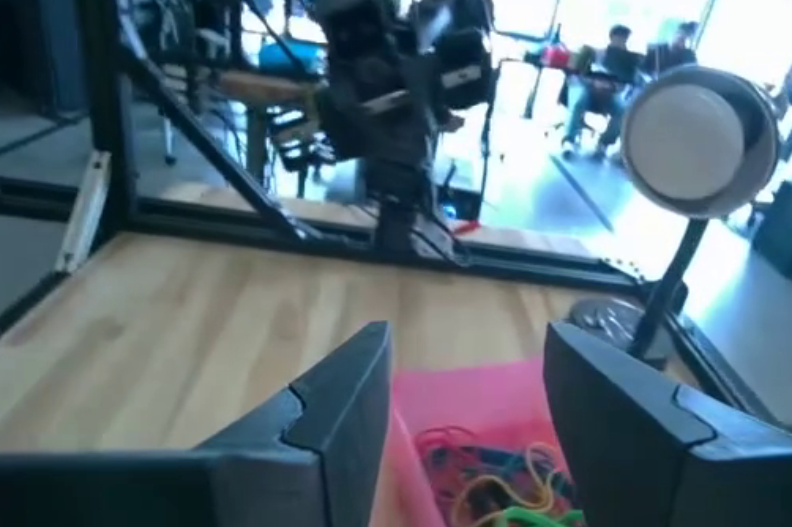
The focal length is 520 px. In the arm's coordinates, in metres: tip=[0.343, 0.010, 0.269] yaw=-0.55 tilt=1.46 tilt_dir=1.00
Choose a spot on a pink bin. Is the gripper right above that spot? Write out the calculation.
Pink bin: at (488, 398)
Going straight down, the gripper lands: below the image
Error right in the image ≈ 0.074 m
Error up in the image ≈ 0.269 m
Image right, in the arm's axes = (cos(yaw), sin(yaw)) = (cos(-0.55), sin(-0.55)) = (0.853, -0.523)
Image up, in the arm's axes = (-sin(yaw), cos(yaw)) = (0.523, 0.853)
Move = error right · image right + error up · image up = 0.074 · (0.853, -0.523) + 0.269 · (0.523, 0.853) = (0.204, 0.191) m
Target = tip + move = (0.343, 0.010) + (0.204, 0.191) = (0.547, 0.201) m
Length of the move = √(0.204² + 0.191²) = 0.279 m
Lined up (within 0.02 m)? 0.279 ≥ 0.02, so no
